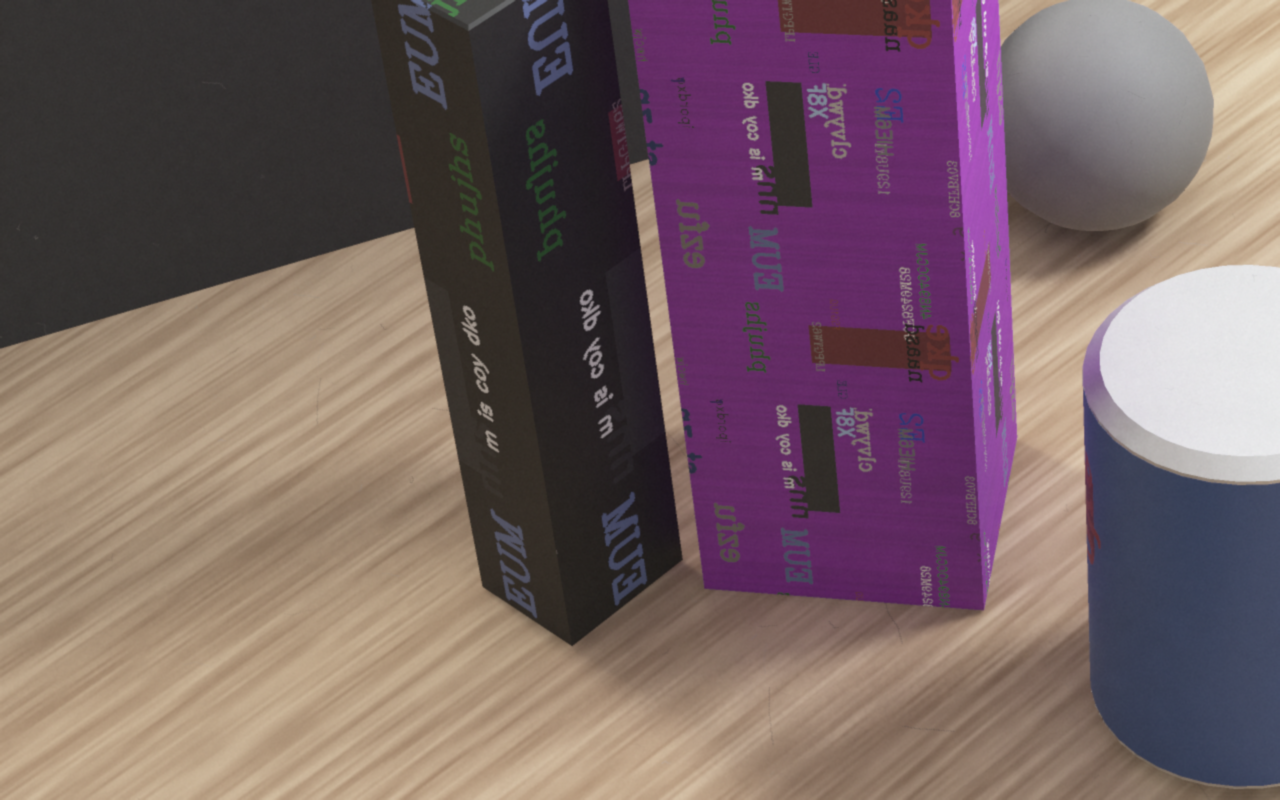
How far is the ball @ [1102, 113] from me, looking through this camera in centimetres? 95.5
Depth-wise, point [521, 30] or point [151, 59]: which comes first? point [521, 30]
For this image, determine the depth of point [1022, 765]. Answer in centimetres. 85.2
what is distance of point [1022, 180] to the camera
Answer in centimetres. 97.3
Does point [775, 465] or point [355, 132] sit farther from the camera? point [355, 132]
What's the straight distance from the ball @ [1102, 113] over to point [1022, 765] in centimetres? 20.1
